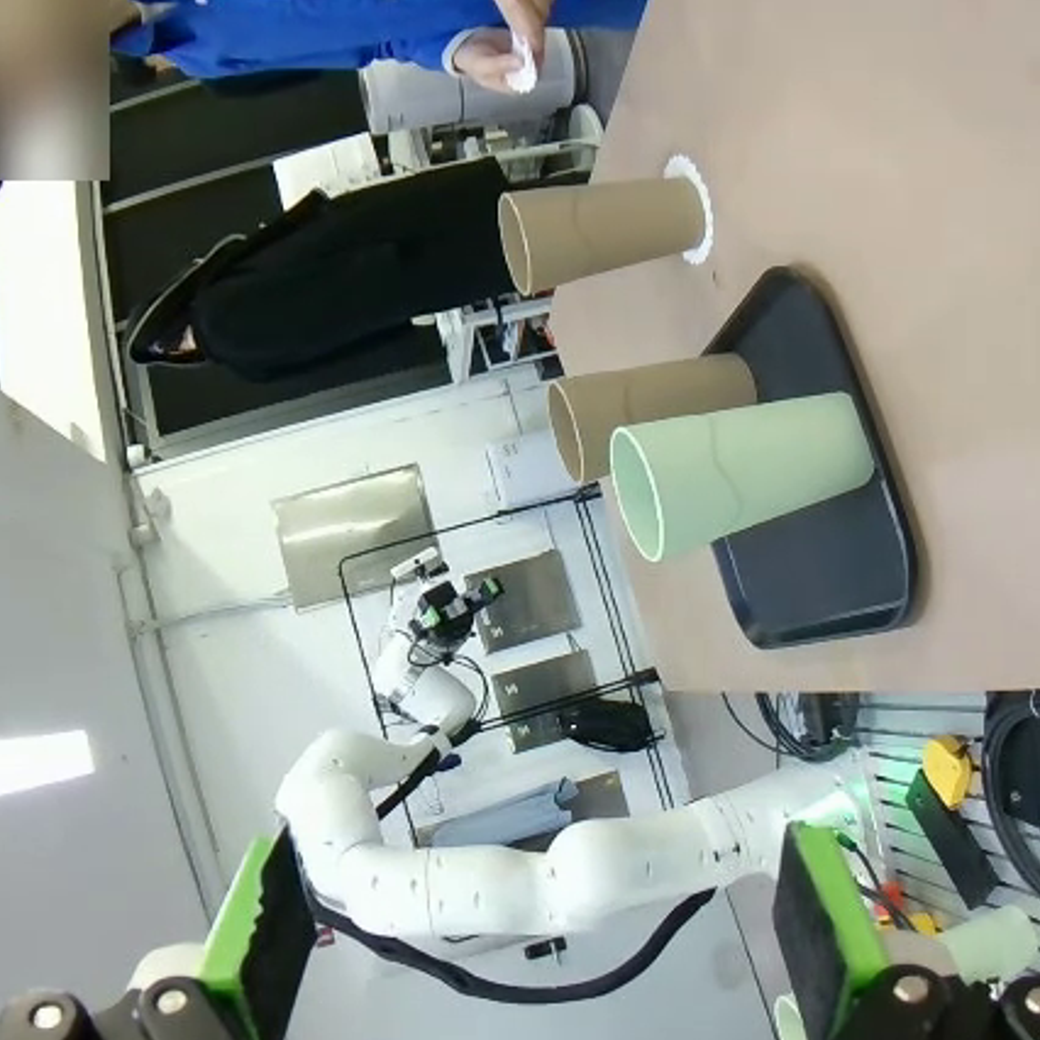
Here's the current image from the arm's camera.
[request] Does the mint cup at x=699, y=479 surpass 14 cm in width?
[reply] nope
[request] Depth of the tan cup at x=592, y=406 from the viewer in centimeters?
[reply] 65.4 cm
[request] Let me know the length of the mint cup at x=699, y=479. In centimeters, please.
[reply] 16.9 cm
